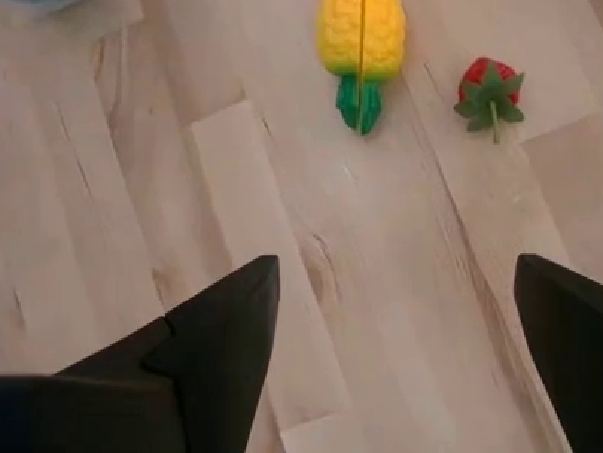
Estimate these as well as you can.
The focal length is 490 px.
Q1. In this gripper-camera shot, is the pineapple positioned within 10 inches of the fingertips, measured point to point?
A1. yep

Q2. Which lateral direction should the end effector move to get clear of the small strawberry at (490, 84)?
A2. left

